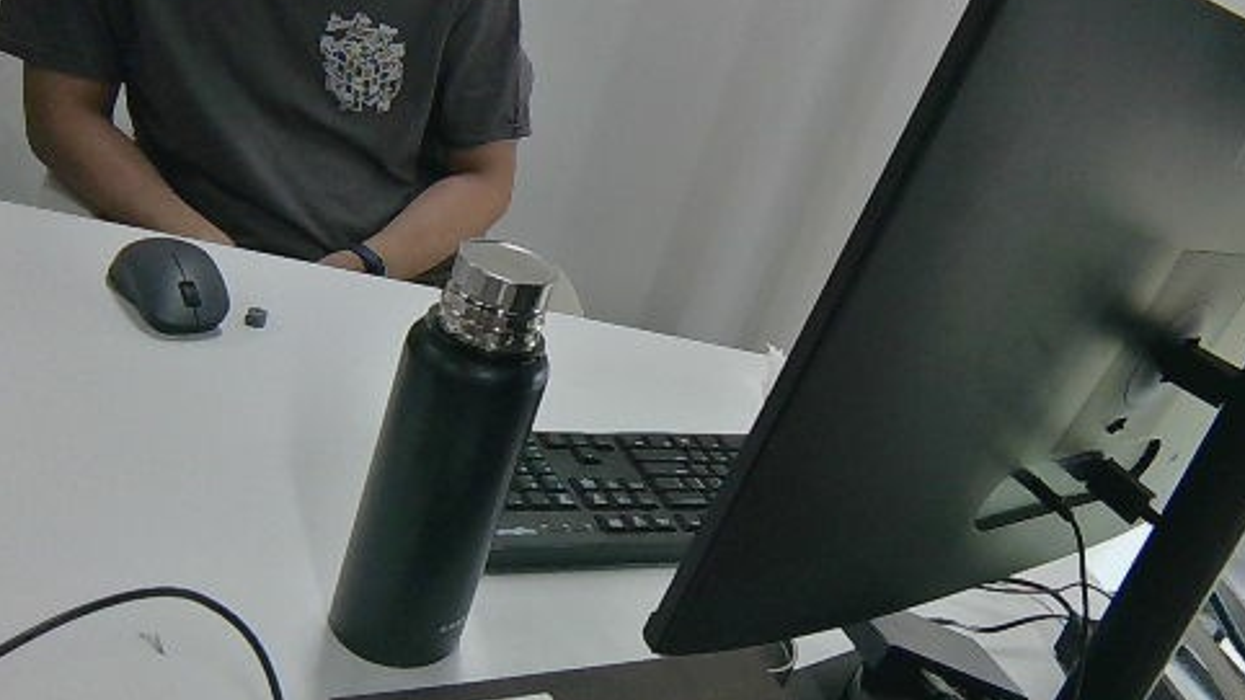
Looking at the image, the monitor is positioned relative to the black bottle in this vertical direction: up.
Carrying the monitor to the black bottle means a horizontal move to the left in the frame.
